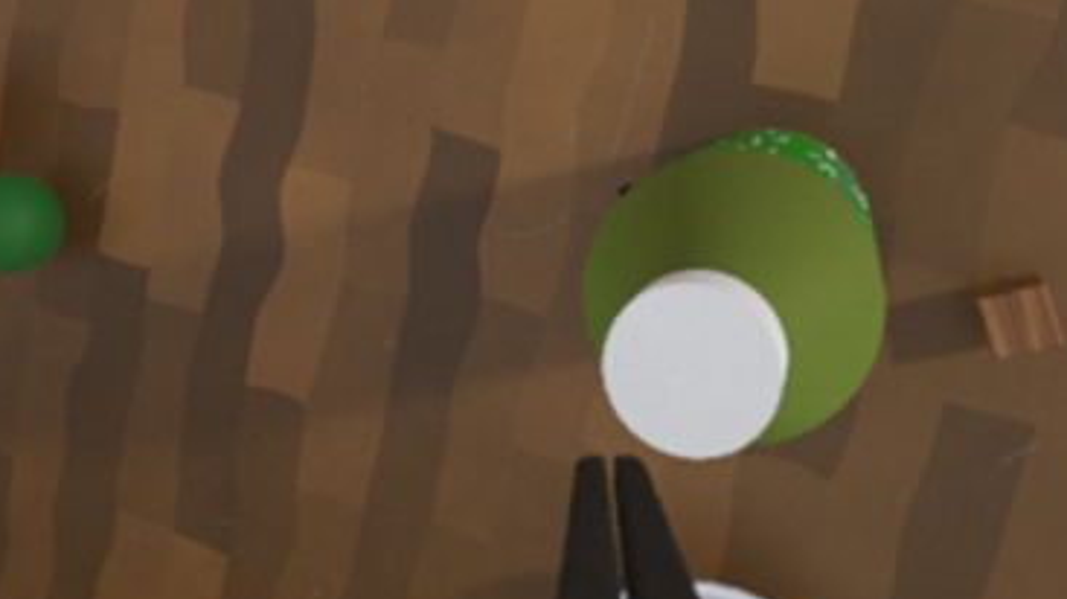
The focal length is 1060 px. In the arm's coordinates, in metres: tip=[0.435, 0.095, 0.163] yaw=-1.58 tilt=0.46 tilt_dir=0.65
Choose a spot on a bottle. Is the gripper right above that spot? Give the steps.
Bottle: at (716, 330)
Where the gripper would land: (688, 339)
Gap right in the picture ~ 0.005 m
Gap up in the picture ~ 0.002 m
Picture right, in the arm's axes = (cos(yaw), sin(yaw)) = (cos(-1.58), sin(-1.58)) = (-0.009, -1.000)
Picture up, in the arm's axes = (-sin(yaw), cos(yaw)) = (1.000, -0.009)
Move = gap right * picture right + gap up * picture up = 0.005 * (-0.009, -1.000) + 0.002 * (1.000, -0.009) = (0.002, -0.005) m
Goal = tip + move = (0.435, 0.095) + (0.002, -0.005) = (0.437, 0.090) m
Distance to move = sqrt(0.002**2 + (-0.005)**2) = 0.005 m
Lined up (within 0.02 m)? 0.005 < 0.02, so yes
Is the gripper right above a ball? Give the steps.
Ball: at (7, 222)
Where the gripper would land: (688, 339)
Gap right in the picture ~ -0.294 m
Gap up in the picture ~ -0.011 m, after correcting for the viewing angle (in raw pixels, the point is above the landing spot)
Picture right, in the arm's axes = (cos(yaw), sin(yaw)) = (cos(-1.58), sin(-1.58)) = (-0.009, -1.000)
Picture up, in the arm's axes = (-sin(yaw), cos(yaw)) = (1.000, -0.009)
Move = gap right * picture right + gap up * picture up = -0.294 * (-0.009, -1.000) + (-0.011) * (1.000, -0.009) = (-0.008, 0.294) m
Goal = tip + move = (0.435, 0.095) + (-0.008, 0.294) = (0.427, 0.389) m
Distance to move = sqrt((-0.008)**2 + 0.294**2) = 0.294 m
Lined up (within 0.02 m)? 0.294 >= 0.02, so no
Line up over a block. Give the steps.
Block: at (1016, 315)
Where the gripper would land: (688, 339)
Gap right in the picture ~ 0.077 m
Gap up in the picture ~ -0.029 m, after correcting for the viewing angle (in raw pixels, the point is above the landing spot)
Picture right, in the arm's axes = (cos(yaw), sin(yaw)) = (cos(-1.58), sin(-1.58)) = (-0.009, -1.000)
Picture up, in the arm's axes = (-sin(yaw), cos(yaw)) = (1.000, -0.009)
Move = gap right * picture right + gap up * picture up = 0.077 * (-0.009, -1.000) + (-0.029) * (1.000, -0.009) = (-0.030, -0.077) m
Goal = tip + move = (0.435, 0.095) + (-0.030, -0.077) = (0.405, 0.018) m
Distance to move = sqrt((-0.030)**2 + (-0.077)**2) = 0.083 m
Lined up already (within 0.02 m)? 0.083 >= 0.02, so no
